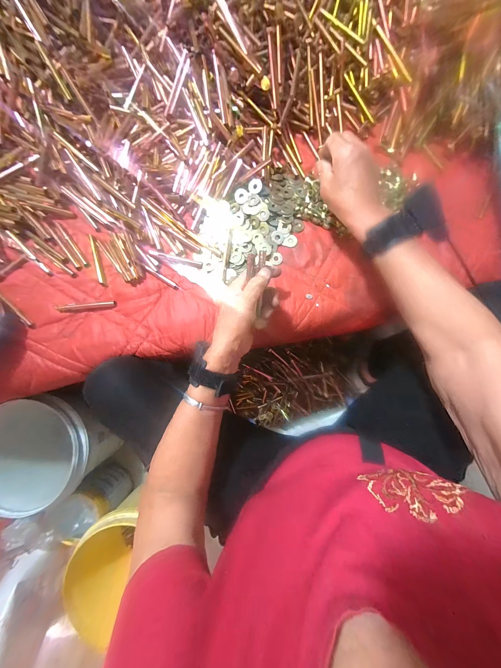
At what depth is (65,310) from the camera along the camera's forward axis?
1.238 ft

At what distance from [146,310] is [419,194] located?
15.87 inches

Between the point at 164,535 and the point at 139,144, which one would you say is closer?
the point at 164,535

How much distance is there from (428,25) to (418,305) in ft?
1.429

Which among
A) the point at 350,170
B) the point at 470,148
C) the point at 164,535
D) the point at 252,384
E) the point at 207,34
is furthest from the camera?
the point at 252,384

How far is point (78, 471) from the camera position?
0.552 meters

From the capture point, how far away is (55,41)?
37.3 cm

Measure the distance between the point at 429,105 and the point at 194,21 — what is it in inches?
15.44

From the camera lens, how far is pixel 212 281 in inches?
15.17

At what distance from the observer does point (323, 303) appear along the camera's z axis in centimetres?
37.9

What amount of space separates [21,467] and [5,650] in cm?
37.9

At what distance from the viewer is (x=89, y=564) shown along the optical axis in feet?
1.802

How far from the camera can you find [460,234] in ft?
1.361

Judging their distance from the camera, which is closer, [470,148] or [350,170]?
[350,170]

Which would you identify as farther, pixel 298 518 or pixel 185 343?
pixel 185 343

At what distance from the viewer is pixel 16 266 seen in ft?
1.290

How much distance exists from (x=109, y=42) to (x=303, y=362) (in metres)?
0.751

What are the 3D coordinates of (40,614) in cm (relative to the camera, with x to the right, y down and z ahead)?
(-55.7, 74.2, 61.0)

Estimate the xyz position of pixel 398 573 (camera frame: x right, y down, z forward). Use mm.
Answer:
(112, 182, 175)

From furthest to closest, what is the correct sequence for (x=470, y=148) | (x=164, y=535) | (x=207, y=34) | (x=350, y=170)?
(x=470, y=148) > (x=207, y=34) > (x=350, y=170) > (x=164, y=535)

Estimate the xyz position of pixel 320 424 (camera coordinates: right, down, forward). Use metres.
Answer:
(0.152, 0.196, 0.498)

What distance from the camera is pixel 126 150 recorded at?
381 mm

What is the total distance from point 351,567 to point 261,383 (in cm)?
47.4
